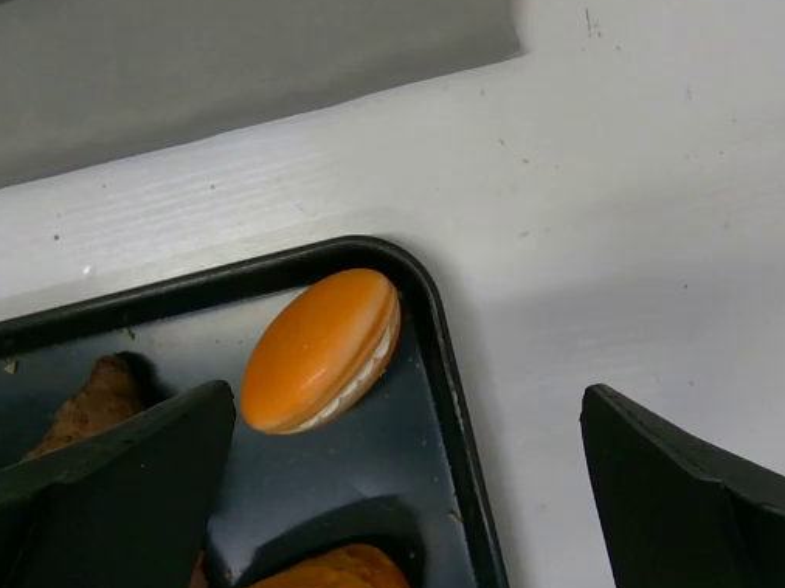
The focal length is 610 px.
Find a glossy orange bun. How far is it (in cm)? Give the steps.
Location: (326, 348)
Endpoints: (256, 429), (387, 278)
Size in pixels = sqrt((387 - 256)**2 + (429 - 278)**2) = 200 px
Actual size ~ 8.3 cm
Distance from the camera = focal length * actual size / size in pixels = 610 * 8.3 / 200 = 25.3 cm
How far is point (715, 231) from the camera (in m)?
0.28
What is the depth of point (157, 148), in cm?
28.4
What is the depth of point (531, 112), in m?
0.28
